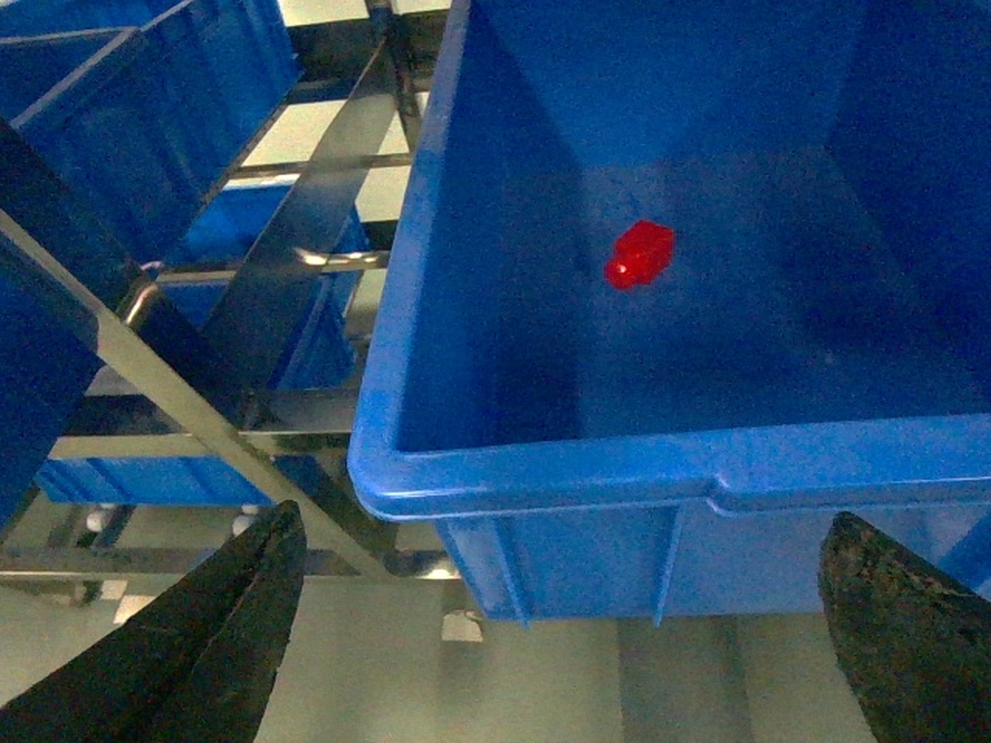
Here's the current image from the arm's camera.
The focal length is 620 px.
[request] Measure the sideways offset of the small red block @ (638, 254) from the jaws.
Options: right by 4 inches | left by 4 inches
[reply] right by 4 inches
[request] The small red block @ (638, 254) — how far ahead of the fingertips along the approach axis?
Options: 16 inches | 28 inches
[reply] 16 inches
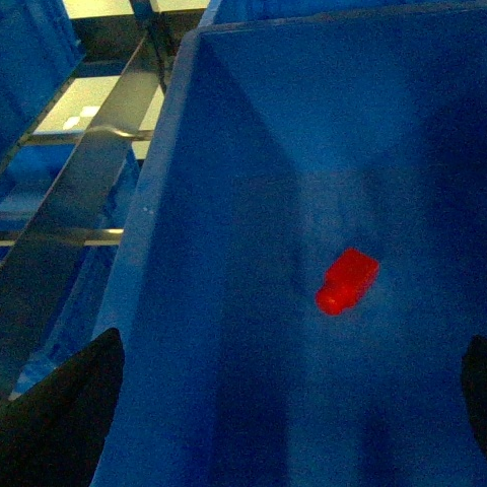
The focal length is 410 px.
[request] Measure the sideways offset of the shiny metal rail @ (56, 255) from the jaws.
Options: left by 9 inches | right by 9 inches
[reply] left by 9 inches
[request] The small red block @ (346, 281) — how far ahead of the fingertips along the approach axis?
Options: 8 inches | 6 inches
[reply] 8 inches
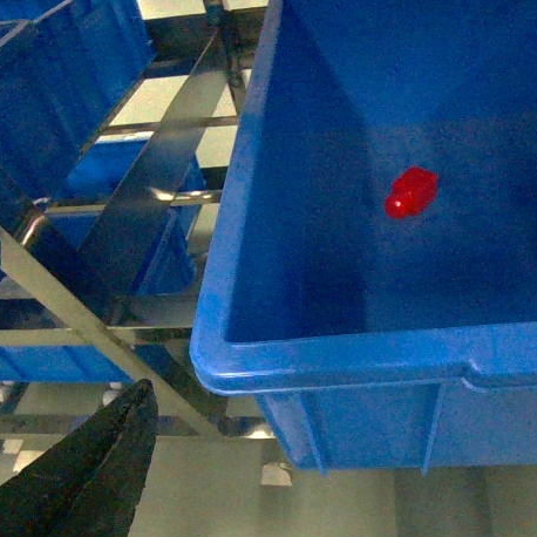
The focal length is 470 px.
[request] Measure the sideways offset of the small red block @ (409, 191) from the jaws.
Options: left by 4 inches | right by 4 inches
[reply] right by 4 inches
[request] The small red block @ (409, 191) — how far ahead of the fingertips along the approach axis?
Options: 8 inches | 31 inches | 4 inches | 16 inches
[reply] 16 inches
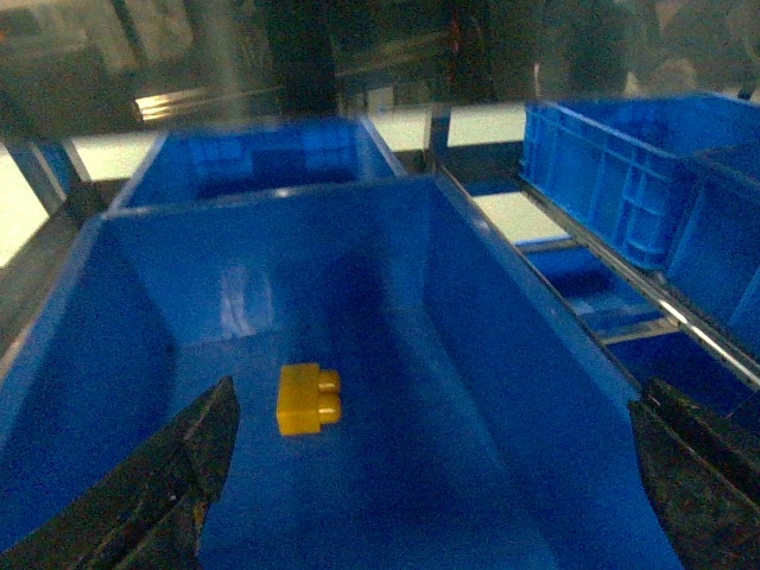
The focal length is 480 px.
[request] Measure the sideways offset of the chunky yellow block @ (308, 398) from the jaws.
Options: left by 3 inches | right by 3 inches
[reply] left by 3 inches
[request] The chunky yellow block @ (308, 398) — how far ahead of the fingertips along the approach axis?
Options: 6 inches | 11 inches
[reply] 11 inches
